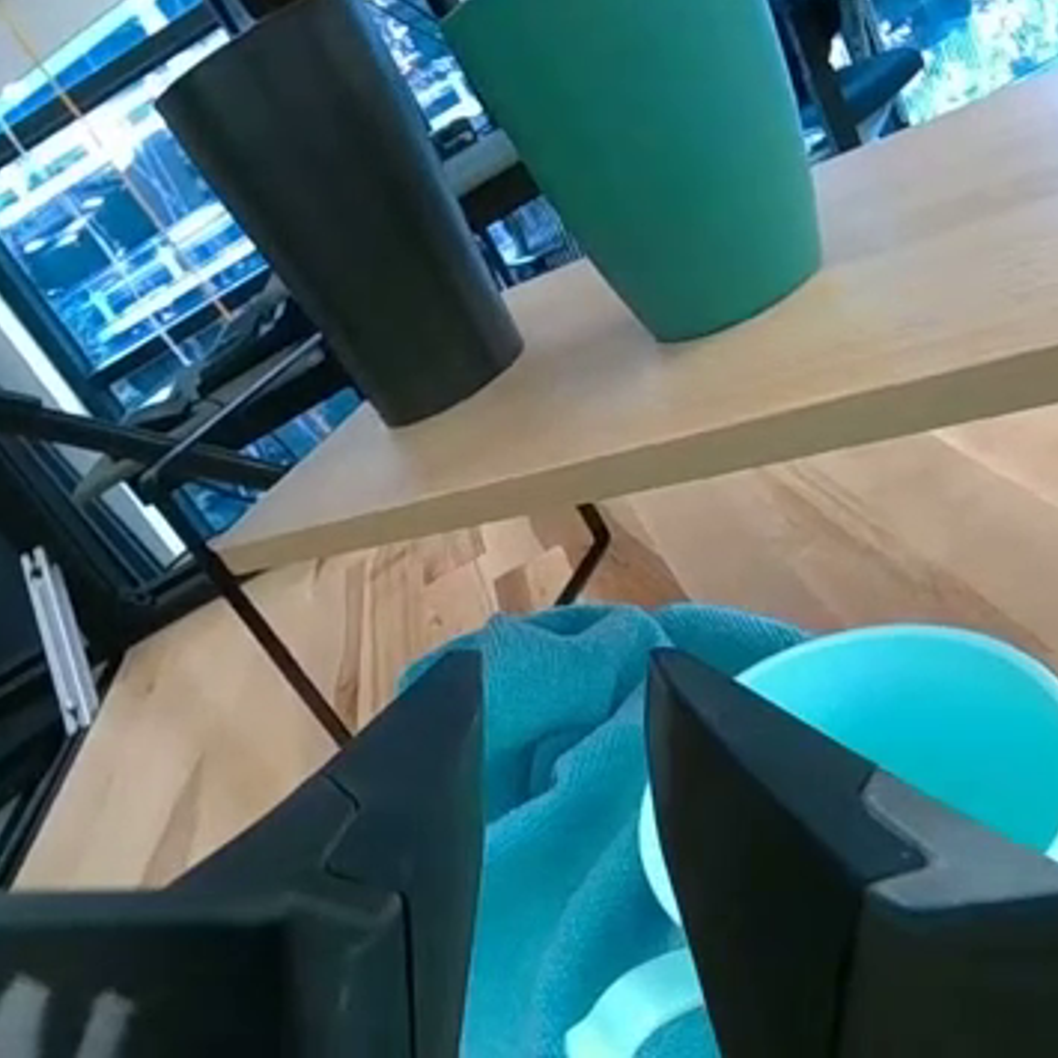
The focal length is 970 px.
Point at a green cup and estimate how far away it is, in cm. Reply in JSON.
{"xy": [651, 141], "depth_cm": 24.1}
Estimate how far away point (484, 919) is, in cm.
30.3
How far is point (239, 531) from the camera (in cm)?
35.2
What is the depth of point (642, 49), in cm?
23.0
